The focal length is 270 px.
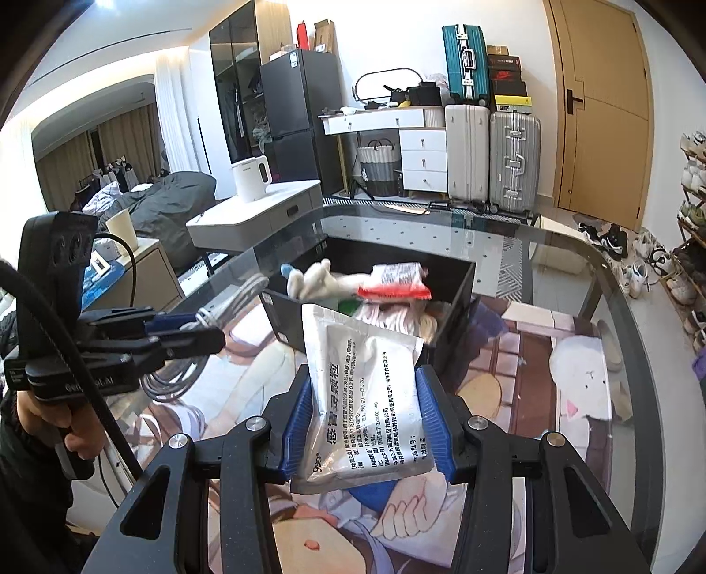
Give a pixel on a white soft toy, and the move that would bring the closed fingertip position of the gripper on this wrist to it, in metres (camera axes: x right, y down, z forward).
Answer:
(308, 276), offset (-0.053, -0.063, 0.111)

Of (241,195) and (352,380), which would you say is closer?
(352,380)

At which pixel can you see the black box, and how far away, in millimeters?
[459, 304], 207 millimeters

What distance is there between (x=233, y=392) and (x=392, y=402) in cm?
19.8

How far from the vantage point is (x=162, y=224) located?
1.301 metres

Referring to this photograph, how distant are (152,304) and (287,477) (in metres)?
0.806

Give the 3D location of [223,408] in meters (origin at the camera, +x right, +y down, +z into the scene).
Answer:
(-0.138, 0.099, 0.222)

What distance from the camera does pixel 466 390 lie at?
21.7 cm

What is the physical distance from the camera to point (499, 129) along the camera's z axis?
4.263 ft

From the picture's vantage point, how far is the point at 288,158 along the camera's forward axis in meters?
2.157

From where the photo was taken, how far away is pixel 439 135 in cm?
155.2

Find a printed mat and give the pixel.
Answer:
[573,375]

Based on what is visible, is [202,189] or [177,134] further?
[177,134]

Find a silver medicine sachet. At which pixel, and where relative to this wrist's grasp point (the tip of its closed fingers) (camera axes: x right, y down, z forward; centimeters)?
[366, 397], offset (-0.1, 0.2, -2.0)

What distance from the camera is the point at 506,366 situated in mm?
229

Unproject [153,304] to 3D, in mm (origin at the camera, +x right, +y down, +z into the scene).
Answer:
(-614, -4, 606)

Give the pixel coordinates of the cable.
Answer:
(240, 300)

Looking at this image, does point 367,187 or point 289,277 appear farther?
point 367,187

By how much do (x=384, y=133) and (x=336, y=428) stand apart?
2.435m

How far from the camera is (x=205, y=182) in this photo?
1.569m

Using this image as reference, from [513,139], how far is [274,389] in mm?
1852

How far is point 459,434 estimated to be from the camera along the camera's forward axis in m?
0.073

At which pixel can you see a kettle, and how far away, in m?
(252, 176), 1.167 m
